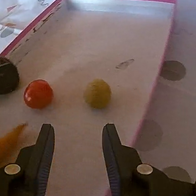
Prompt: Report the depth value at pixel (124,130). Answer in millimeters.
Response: around 180 millimeters

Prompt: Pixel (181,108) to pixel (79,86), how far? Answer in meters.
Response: around 0.107 meters

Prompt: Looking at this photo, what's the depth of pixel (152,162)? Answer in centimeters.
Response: around 16.1 centimeters

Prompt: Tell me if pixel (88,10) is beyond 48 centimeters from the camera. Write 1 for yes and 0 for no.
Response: 0

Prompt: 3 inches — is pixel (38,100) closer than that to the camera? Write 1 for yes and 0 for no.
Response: 0

